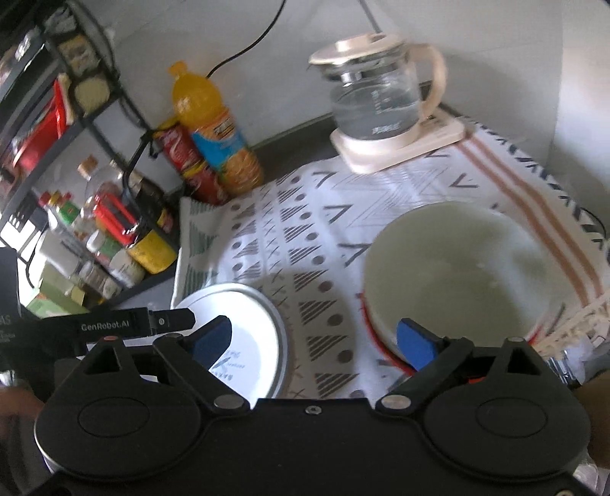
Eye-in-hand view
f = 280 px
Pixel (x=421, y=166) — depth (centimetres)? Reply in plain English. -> The depth is 39.9 centimetres.
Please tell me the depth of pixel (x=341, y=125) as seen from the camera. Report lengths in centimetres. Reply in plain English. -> Pixel (x=341, y=125) sits about 42.3 centimetres away.
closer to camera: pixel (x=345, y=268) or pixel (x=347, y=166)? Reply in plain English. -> Pixel (x=345, y=268), it seems.
